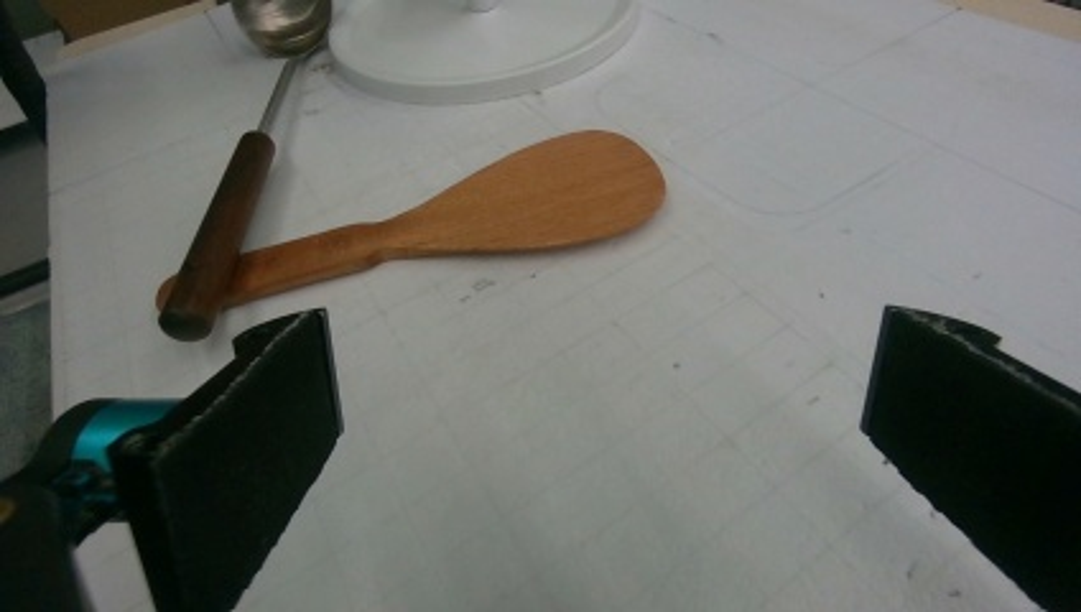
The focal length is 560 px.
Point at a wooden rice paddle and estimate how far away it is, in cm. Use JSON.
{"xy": [572, 189], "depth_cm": 24.8}
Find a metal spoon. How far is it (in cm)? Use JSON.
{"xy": [291, 31], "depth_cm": 37.2}
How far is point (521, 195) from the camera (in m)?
0.25
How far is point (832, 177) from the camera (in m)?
0.25
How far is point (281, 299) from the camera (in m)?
0.23
